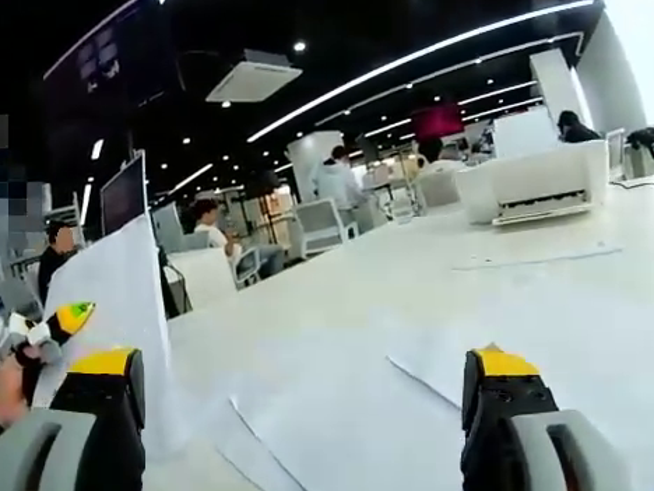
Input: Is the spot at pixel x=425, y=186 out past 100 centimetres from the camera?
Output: yes
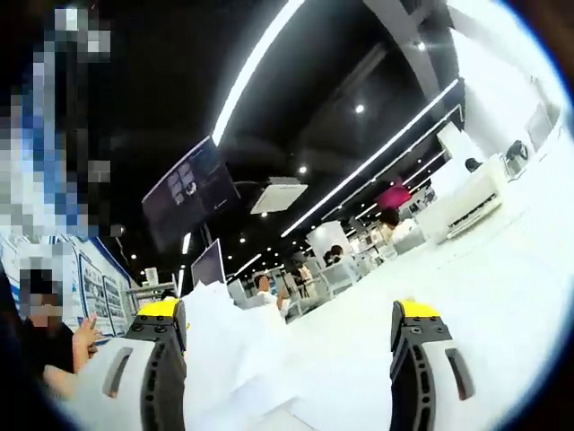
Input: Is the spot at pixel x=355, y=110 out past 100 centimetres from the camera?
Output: yes
